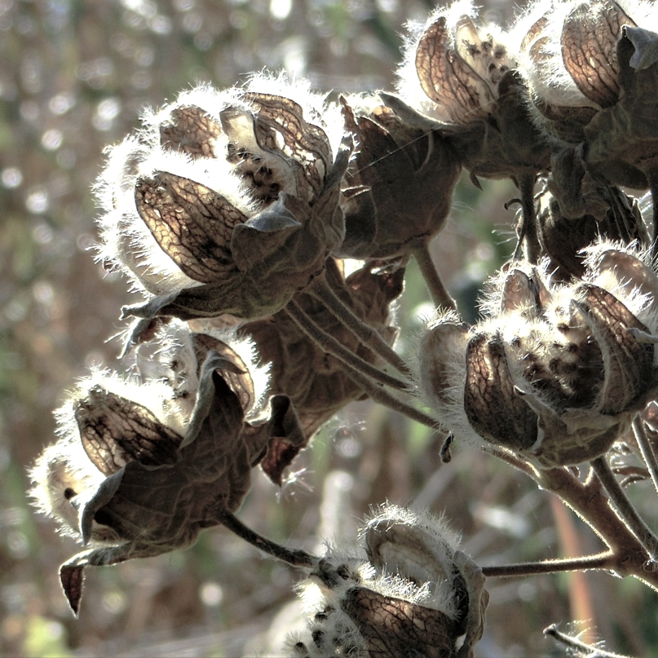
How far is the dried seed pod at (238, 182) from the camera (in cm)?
39.6
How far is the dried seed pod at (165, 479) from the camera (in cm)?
40.4
